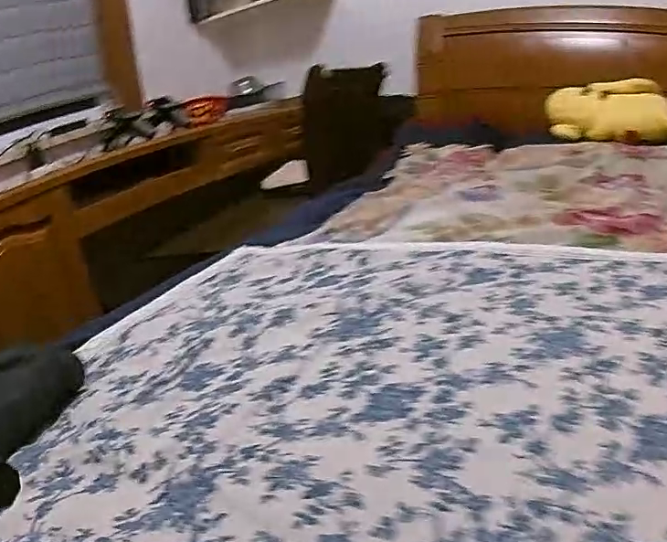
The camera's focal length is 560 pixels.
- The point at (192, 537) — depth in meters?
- Approx. 0.35 meters
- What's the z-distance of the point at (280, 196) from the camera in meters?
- Approx. 1.88 meters
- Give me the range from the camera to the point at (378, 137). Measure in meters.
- Approx. 1.86 meters
